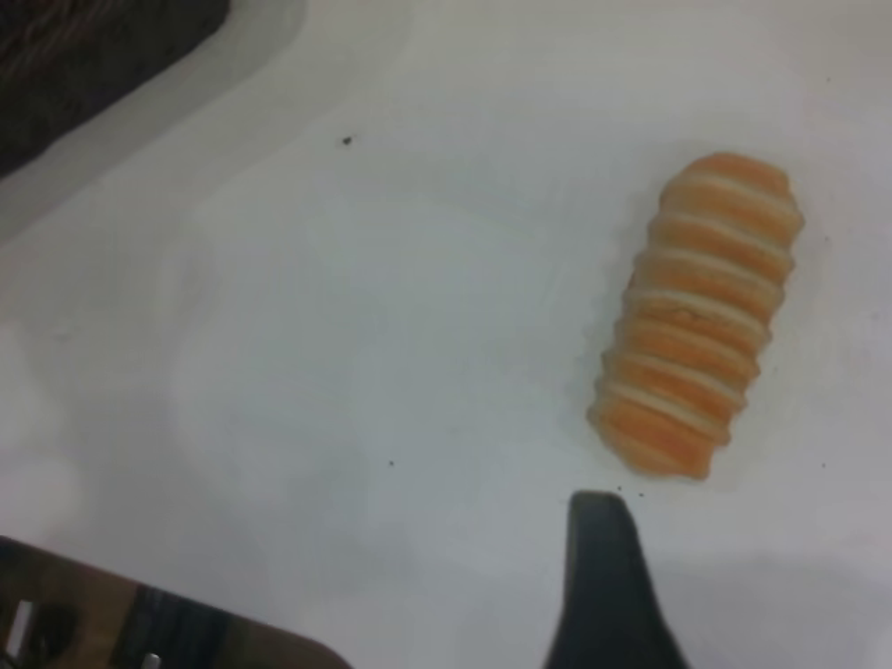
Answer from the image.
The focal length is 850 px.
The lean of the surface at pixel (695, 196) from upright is 71 degrees.
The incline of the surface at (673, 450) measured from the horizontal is 27 degrees.
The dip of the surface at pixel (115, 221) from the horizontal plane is 0 degrees.
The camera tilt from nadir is 19 degrees.
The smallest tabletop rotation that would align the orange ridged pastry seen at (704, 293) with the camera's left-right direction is 69 degrees.
